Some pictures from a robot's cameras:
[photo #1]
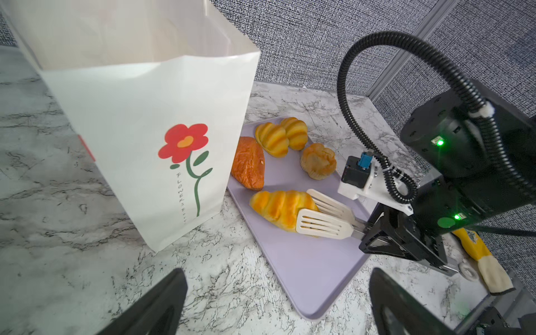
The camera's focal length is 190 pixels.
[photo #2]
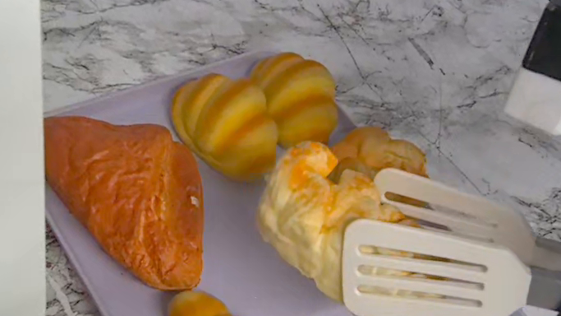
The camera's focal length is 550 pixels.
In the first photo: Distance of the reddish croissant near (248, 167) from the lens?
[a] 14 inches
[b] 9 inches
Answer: [a] 14 inches
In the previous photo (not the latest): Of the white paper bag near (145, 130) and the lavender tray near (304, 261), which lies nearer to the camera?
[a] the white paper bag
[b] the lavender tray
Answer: [a] the white paper bag
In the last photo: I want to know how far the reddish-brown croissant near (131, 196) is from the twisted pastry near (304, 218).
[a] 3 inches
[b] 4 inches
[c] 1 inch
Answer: [b] 4 inches
